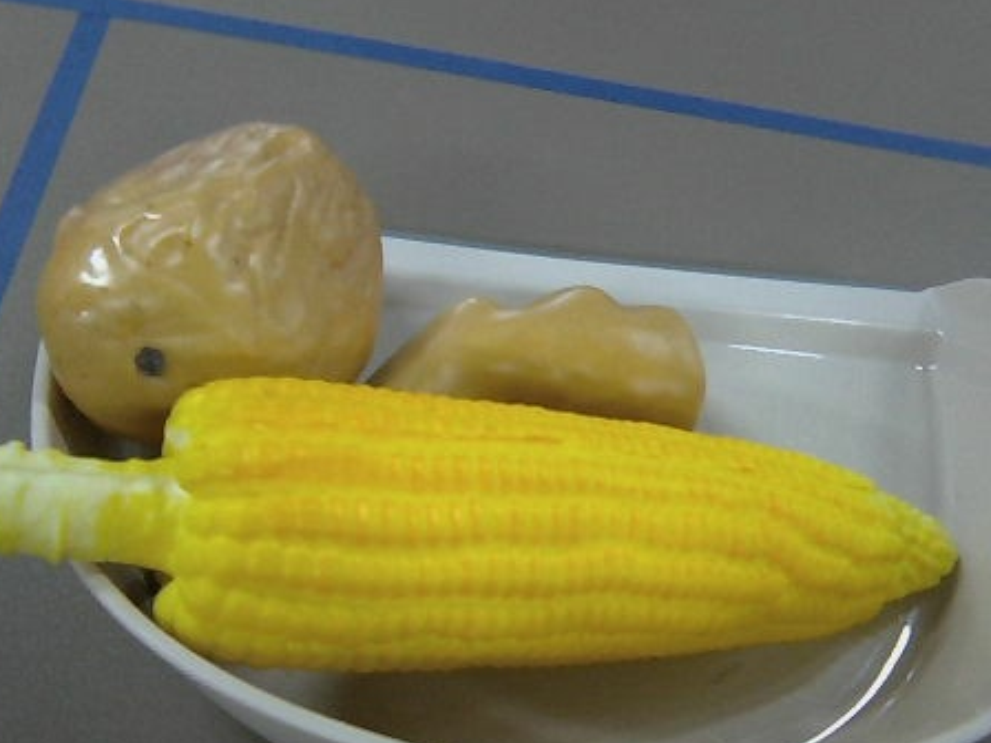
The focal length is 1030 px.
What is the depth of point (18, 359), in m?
0.271
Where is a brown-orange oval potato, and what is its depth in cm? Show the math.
Location: (226, 262)
Opposite edges: (42, 331), (378, 226)
Size in pixels = sqrt((378 - 42)^2 + (331 - 226)^2) = 352 px
Physical size ≈ 6.9 cm
Distance from the camera = focal length * physical size / size in pixels = 1030 * 6.9 / 352 = 20.2 cm
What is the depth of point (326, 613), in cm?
17.5
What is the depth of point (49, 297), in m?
0.191
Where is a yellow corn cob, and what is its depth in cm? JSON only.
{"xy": [328, 522], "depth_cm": 17.4}
